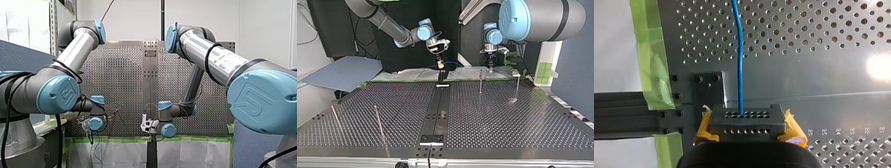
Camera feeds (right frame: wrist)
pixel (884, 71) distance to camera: 0.295 metres
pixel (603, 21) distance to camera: 0.360 metres
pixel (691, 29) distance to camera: 0.337 metres
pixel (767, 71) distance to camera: 0.324 metres
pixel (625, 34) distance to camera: 0.358 metres
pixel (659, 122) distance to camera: 0.369 metres
